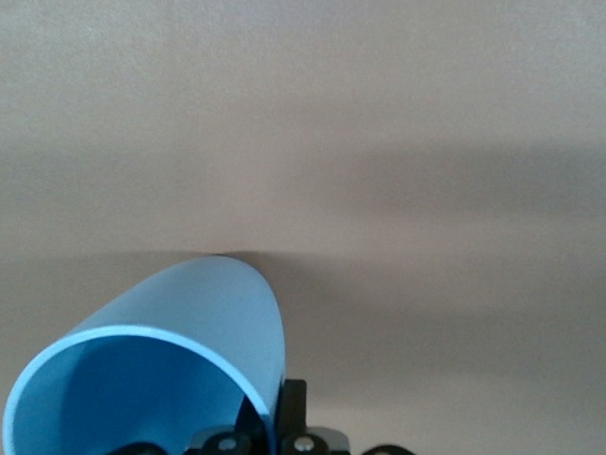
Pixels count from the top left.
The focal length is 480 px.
Input: If I'm looking through this camera, how far away is point (15, 8)? I need it in mm. No need to be exact. Just the number.
Output: 200
Input: If I'm looking through this camera, how far away is the cup at pixel (160, 394)? I need it in mm. No need to be exact. Just the number.
Output: 196
Input: If I'm looking through this camera, how far away is point (502, 170)? I need it in mm. No need to be exact. Just the number.
Output: 209
